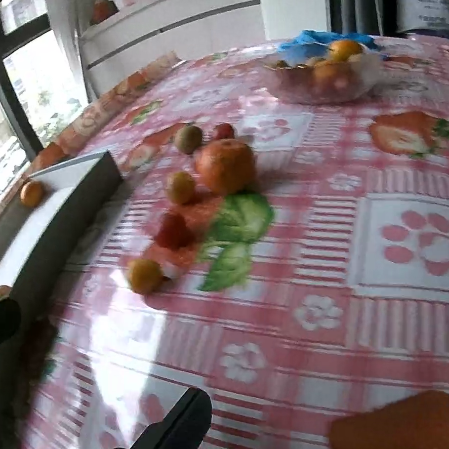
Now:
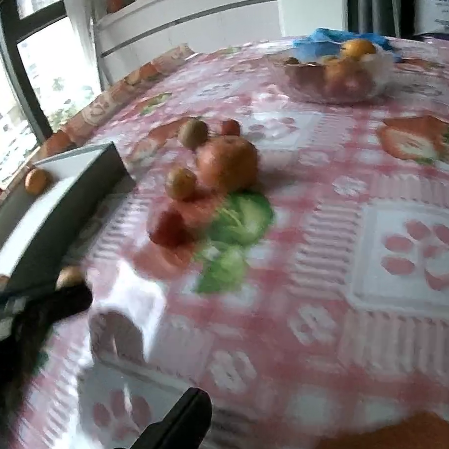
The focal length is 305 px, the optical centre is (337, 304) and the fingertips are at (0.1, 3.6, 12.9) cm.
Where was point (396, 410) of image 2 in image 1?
[404, 389]
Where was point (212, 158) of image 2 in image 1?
[210, 161]
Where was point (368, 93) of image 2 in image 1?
[357, 92]
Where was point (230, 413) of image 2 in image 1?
[243, 402]
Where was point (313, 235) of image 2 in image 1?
[313, 230]
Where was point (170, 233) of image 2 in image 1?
[172, 235]
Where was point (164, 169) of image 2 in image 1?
[161, 175]
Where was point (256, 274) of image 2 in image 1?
[260, 269]
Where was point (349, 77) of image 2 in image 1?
[338, 78]
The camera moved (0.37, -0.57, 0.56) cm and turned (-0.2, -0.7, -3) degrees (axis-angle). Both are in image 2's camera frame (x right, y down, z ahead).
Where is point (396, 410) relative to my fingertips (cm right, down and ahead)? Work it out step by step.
Same point in image 1: (404, 389)
Lens distortion: too large to triangulate
Estimated depth ≈ 11.3 cm
Right of the camera ≈ 2.3 cm
Down from the camera ≈ 4.2 cm
Offset = (right, down, depth) − fingertips = (2.3, 4.2, 11.3) − (0.1, 3.6, 12.9) = (2.2, 0.6, -1.6) cm
Between the fingers? maybe
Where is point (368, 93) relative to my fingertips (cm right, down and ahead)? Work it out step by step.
Same point in image 1: (357, 92)
Lens distortion: too large to triangulate
Estimated depth ≈ 23.3 cm
Right of the camera ≈ 2.9 cm
Down from the camera ≈ -19.8 cm
Offset = (right, down, depth) − fingertips = (2.9, -19.8, 23.3) − (0.1, 3.6, 12.9) = (2.8, -23.4, 10.4) cm
Between the fingers? no
